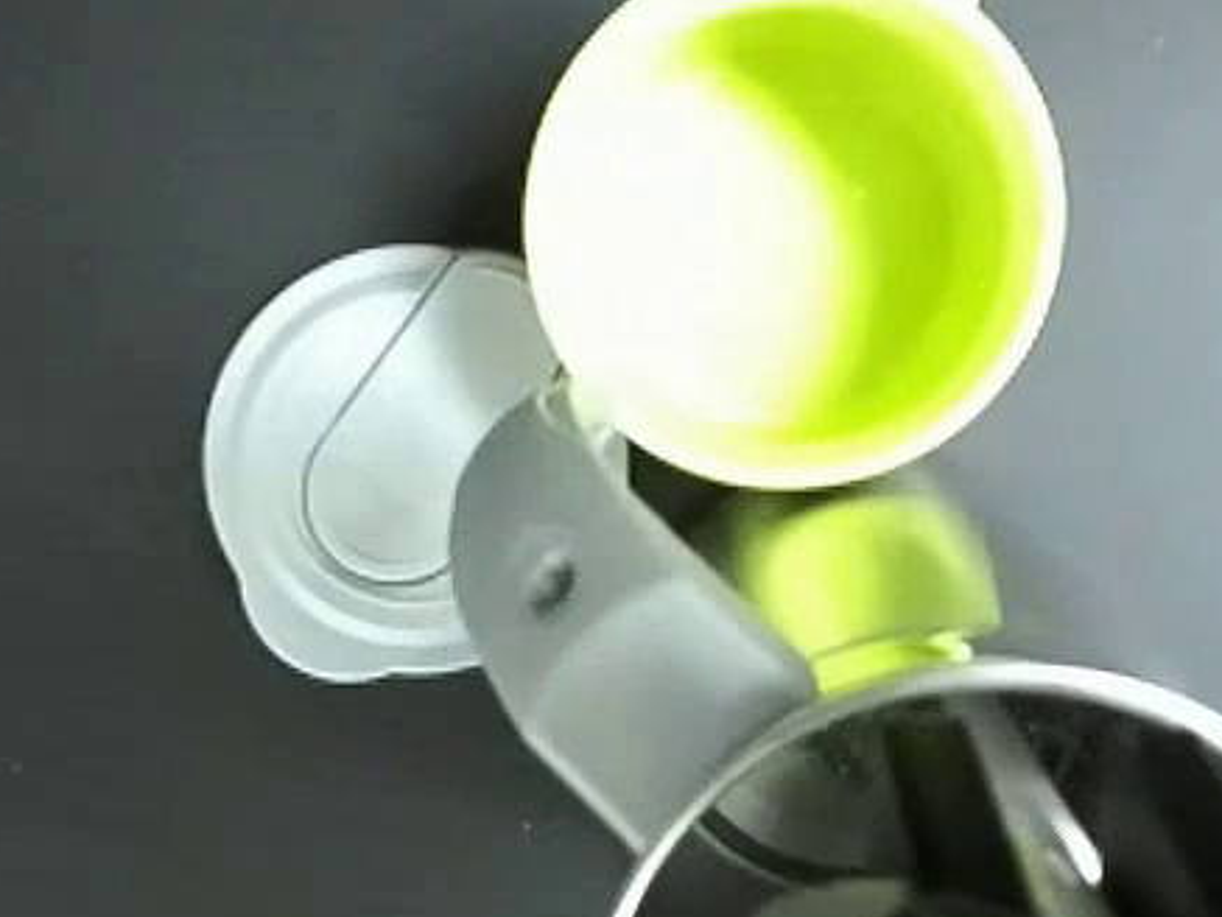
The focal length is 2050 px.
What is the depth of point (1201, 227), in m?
0.414
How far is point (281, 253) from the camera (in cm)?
41.9
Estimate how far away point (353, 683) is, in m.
0.433
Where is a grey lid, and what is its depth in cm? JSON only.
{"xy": [378, 459], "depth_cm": 41.6}
